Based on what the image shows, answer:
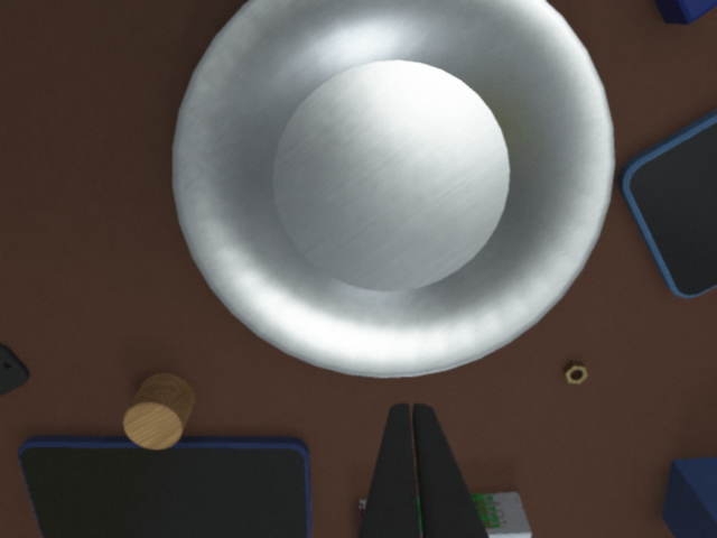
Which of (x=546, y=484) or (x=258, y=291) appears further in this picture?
(x=546, y=484)

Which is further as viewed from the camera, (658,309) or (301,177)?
(658,309)

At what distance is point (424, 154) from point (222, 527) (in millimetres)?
227

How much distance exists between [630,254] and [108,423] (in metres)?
0.267

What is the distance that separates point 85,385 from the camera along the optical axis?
287 millimetres

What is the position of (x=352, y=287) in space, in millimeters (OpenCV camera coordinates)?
(-3, 8, 260)

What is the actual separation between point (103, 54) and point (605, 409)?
281 millimetres

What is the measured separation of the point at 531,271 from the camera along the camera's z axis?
0.249 m

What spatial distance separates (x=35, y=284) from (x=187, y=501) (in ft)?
0.448

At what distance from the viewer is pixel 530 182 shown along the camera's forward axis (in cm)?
23.7

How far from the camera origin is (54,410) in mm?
293

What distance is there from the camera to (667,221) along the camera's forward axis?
244 mm

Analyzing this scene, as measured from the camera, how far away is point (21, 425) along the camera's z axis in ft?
0.973

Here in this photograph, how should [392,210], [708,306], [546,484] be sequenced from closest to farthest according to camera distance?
[392,210] → [708,306] → [546,484]

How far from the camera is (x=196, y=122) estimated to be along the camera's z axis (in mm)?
220

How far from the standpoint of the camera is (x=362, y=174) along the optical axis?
0.786 feet

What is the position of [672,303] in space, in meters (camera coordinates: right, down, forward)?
(0.146, 0.016, 0.269)
